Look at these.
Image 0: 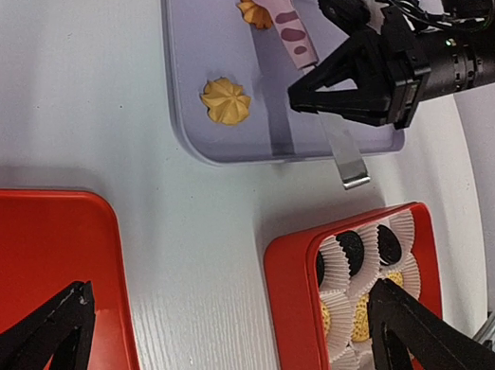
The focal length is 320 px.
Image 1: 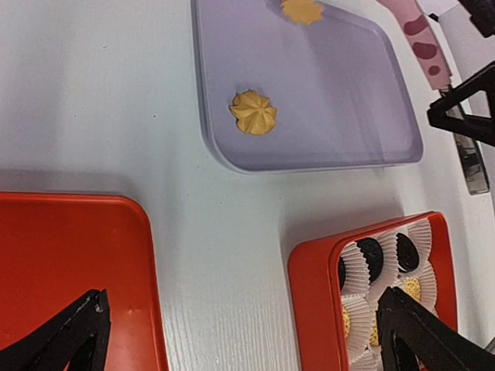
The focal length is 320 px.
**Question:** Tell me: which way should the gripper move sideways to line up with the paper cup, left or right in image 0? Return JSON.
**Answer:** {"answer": "right"}

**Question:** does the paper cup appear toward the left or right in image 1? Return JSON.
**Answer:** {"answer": "right"}

